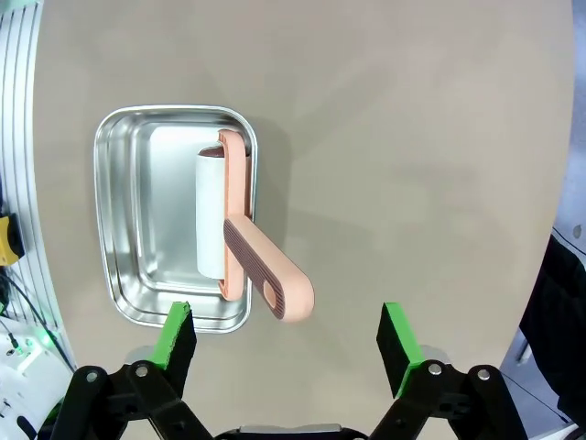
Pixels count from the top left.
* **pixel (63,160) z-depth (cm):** 27.3
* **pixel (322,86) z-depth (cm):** 26.8
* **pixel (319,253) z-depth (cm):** 31.6
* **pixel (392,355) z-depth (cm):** 11.3
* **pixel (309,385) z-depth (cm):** 37.2
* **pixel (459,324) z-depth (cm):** 35.5
